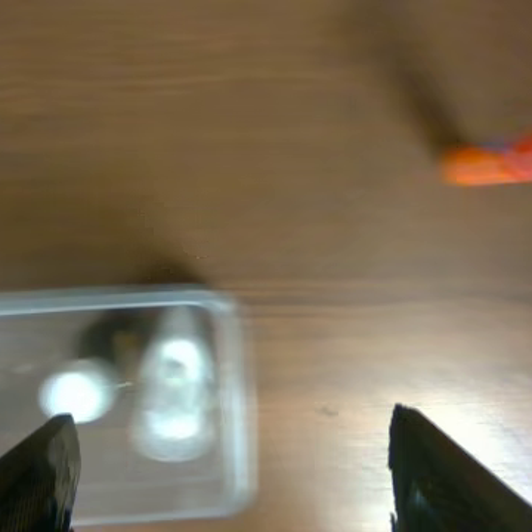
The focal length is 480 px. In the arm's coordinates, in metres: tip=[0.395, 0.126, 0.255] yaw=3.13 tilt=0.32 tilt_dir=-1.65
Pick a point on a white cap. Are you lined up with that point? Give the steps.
White cap: at (77, 390)
Spot straight below the gripper: (208, 272)
Error right in the picture ≈ -0.068 m
Error up in the picture ≈ -0.048 m
Picture right, in the arm's axes = (cos(yaw), sin(yaw)) = (cos(3.13), sin(3.13)) = (-1.000, 0.012)
Picture up, in the arm's axes = (-sin(yaw), cos(yaw)) = (-0.012, -1.000)
Move = error right · picture right + error up · picture up = -0.068 · (-1.000, 0.012) + (-0.048) · (-0.012, -1.000) = (0.069, 0.047) m
Target = tip + move = (0.395, 0.126) + (0.069, 0.047) = (0.464, 0.173) m
Distance to move = √(0.069² + 0.047²) = 0.083 m
Lined up (within 0.02 m)? 0.083 ≥ 0.02, so no
